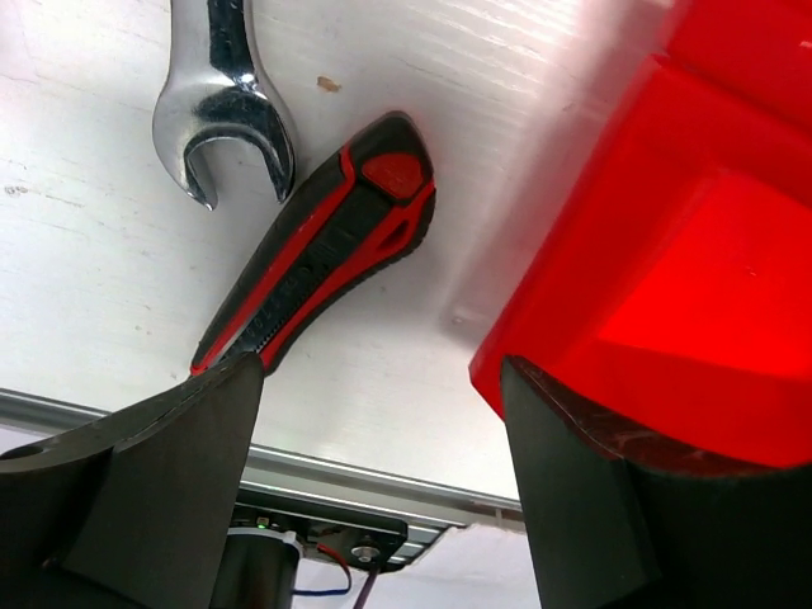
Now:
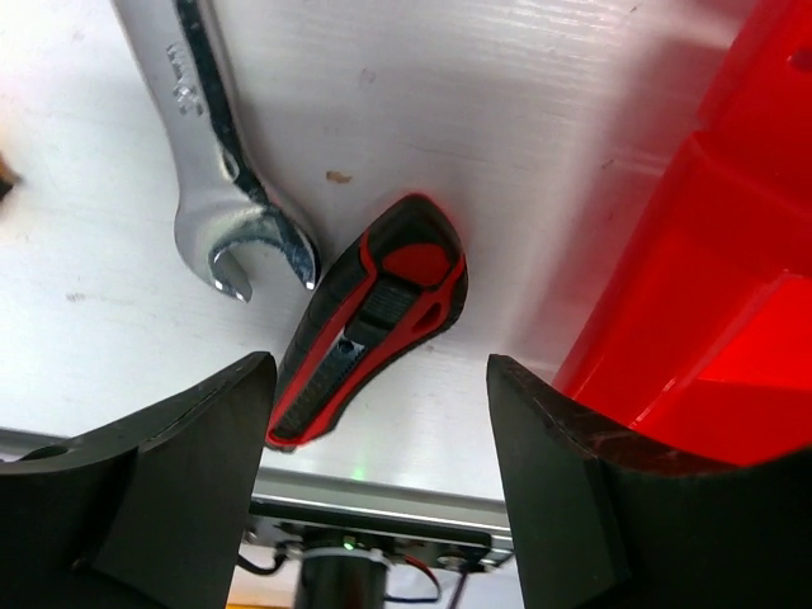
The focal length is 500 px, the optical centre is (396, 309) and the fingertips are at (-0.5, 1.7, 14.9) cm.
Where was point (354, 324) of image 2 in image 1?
[321, 239]
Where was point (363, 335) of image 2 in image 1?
[328, 252]
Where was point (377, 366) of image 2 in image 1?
[334, 292]
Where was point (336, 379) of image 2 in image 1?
[289, 308]
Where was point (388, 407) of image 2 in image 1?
[329, 358]
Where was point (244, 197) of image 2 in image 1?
[235, 84]
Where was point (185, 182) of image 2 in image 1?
[179, 57]
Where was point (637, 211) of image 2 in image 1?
[587, 153]
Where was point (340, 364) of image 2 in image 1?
[298, 285]
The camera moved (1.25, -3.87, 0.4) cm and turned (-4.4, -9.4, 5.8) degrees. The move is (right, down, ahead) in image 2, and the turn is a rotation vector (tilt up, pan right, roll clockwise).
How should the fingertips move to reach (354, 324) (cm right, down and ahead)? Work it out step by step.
Match in image 1: (321, 239)
Lens distortion: small
With the camera's turn undone = (321, 239) rotated by (4.4, 9.4, -5.8) degrees = (394, 204)
Shift in y = 204 - 324 = -120 px
Pixels from centre = 204 - 309 = -105 px
Depth = (focal length * move down - pixels from centre * move ahead) / shift = (500 * (-3.87) - (-105) * 0.4) / (-120) = (-1935 - (-42)) / (-120) = -1893 / (-120) = 15.8 cm
Right of the camera = (x - centre x) * depth / focal length = (354 - 396) * 15.8 / 500 = -1.3 cm
Down from the camera = (y - centre y) * depth / focal length = (324 - 309) * 15.8 / 500 = 0.5 cm
Offset = (right, down, depth) - fingertips = (-1.3, 0.5, 15.8) - (-0.5, 1.7, 14.9) = (-0.8, -1.2, 0.9) cm
Would closing now pinch that exact spot? maybe
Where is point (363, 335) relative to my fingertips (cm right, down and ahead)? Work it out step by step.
Match in image 1: (328, 252)
Lens distortion: small
With the camera's turn undone = (328, 252) rotated by (4.4, 9.4, -5.8) degrees = (403, 216)
Shift in y = 216 - 335 = -119 px
Pixels from centre = 216 - 309 = -93 px
Depth = (focal length * move down - pixels from centre * move ahead) / shift = (500 * (-3.87) - (-93) * 0.4) / (-119) = (-1935 - (-37.2)) / (-119) = -1897.8 / (-119) = 15.9 cm
Right of the camera = (x - centre x) * depth / focal length = (363 - 396) * 15.9 / 500 = -1.0 cm
Down from the camera = (y - centre y) * depth / focal length = (335 - 309) * 15.9 / 500 = 0.8 cm
Offset = (right, down, depth) - fingertips = (-1.0, 0.8, 15.9) - (-0.5, 1.7, 14.9) = (-0.5, -0.9, 1.0) cm
Would closing now pinch that exact spot? maybe
